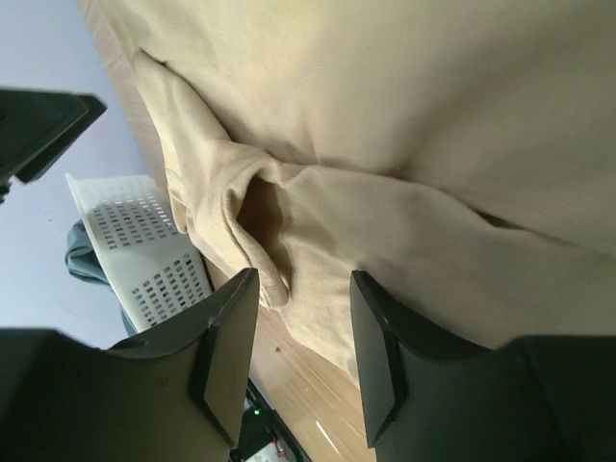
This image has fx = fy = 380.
Question: what depth is the spot at pixel (248, 351) at
Use cm. Digits only.
Answer: 13.1

Question: In this picture, how far from the camera is the spot at pixel (107, 123), in cm? Digits only.
Answer: 61.9

Question: Let me know the depth of the spot at pixel (417, 145). Use cm. Digits only.
Answer: 9.2

